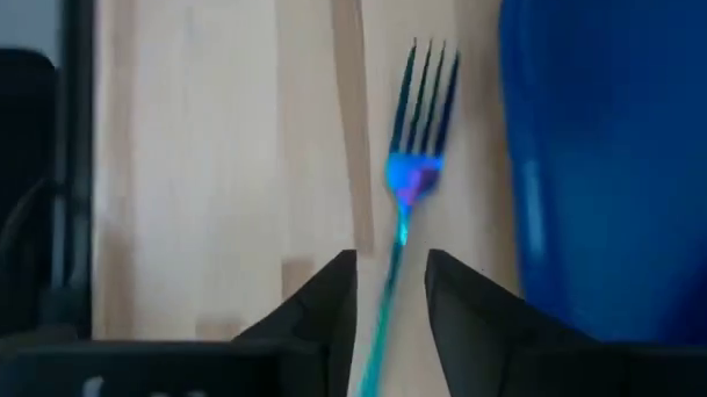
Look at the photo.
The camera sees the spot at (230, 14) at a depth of 17 centimeters.
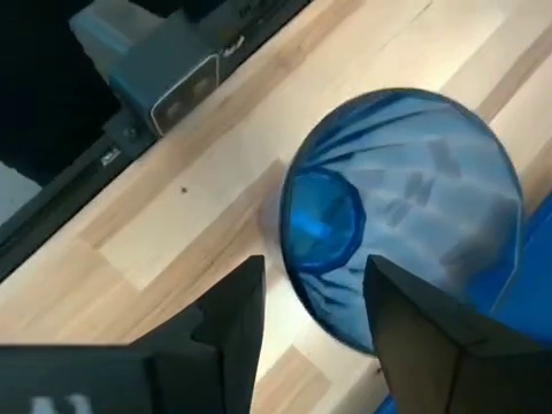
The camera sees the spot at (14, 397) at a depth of 4 centimeters.
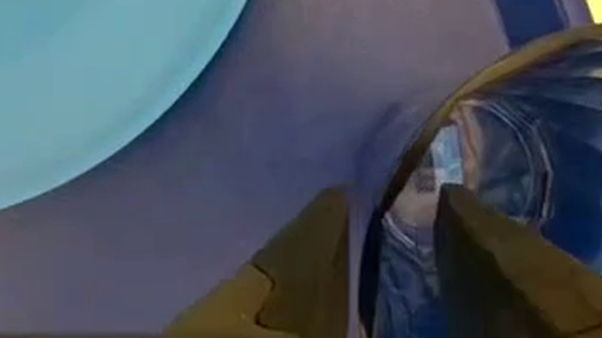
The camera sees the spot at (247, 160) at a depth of 20 centimeters.
